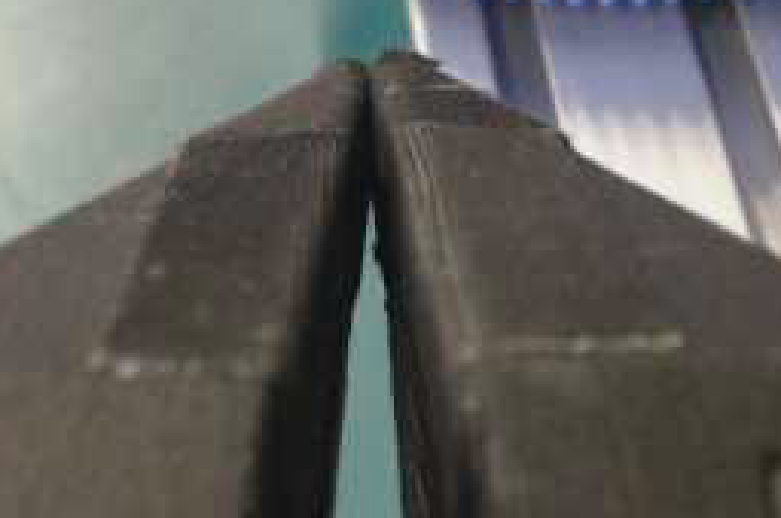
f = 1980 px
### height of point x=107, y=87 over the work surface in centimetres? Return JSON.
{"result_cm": 0.0}

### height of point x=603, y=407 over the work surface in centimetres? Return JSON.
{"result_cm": 18.7}

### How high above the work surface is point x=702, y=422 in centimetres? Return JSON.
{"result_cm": 18.7}

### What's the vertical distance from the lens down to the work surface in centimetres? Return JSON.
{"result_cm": 24.8}

